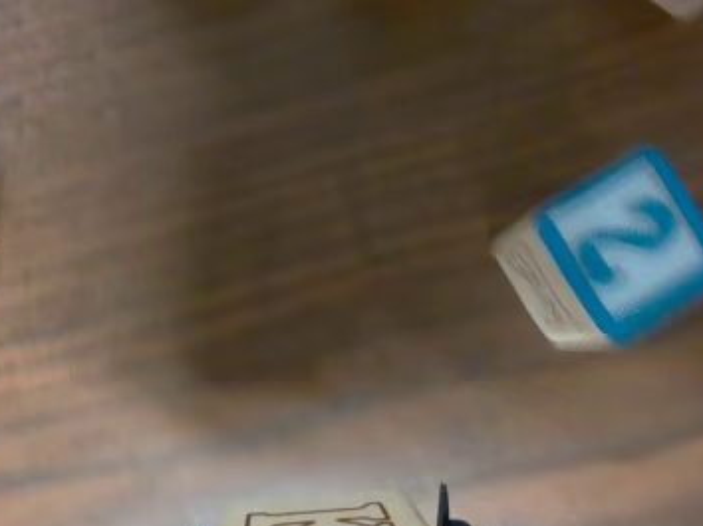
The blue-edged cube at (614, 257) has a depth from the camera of 4.9 in.
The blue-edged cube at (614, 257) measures 1.6 in across.
